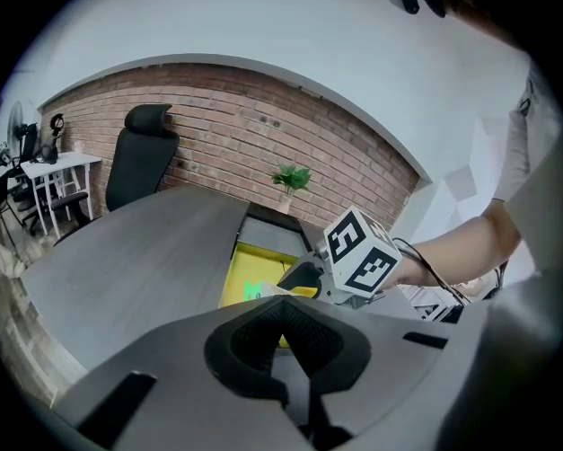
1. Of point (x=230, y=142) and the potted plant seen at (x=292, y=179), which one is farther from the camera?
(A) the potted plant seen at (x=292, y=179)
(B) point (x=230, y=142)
(B) point (x=230, y=142)
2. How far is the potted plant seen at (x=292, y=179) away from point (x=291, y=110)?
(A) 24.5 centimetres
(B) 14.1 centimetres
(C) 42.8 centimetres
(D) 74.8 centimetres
(C) 42.8 centimetres
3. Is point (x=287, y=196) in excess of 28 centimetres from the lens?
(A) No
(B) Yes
(B) Yes
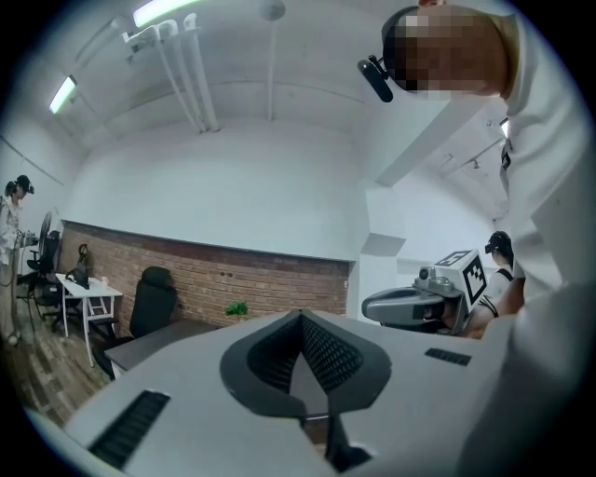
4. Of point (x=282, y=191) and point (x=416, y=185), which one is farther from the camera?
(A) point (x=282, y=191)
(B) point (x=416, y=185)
(B) point (x=416, y=185)
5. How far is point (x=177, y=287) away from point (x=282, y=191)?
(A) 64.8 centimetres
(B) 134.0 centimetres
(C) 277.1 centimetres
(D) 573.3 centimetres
(B) 134.0 centimetres
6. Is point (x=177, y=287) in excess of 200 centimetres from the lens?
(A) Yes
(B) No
(B) No
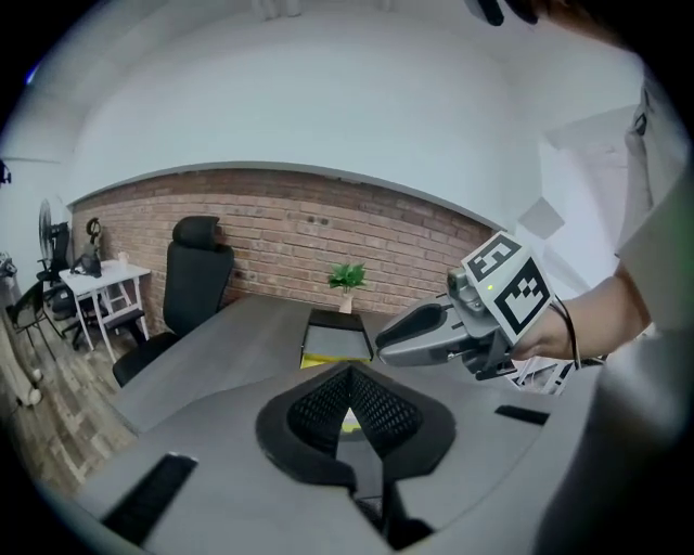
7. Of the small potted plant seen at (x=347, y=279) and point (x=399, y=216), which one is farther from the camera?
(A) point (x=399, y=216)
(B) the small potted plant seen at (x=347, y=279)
(A) point (x=399, y=216)
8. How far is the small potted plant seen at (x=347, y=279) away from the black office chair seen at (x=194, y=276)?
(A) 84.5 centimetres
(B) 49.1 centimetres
(A) 84.5 centimetres
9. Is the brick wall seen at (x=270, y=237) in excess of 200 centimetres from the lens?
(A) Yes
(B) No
(B) No
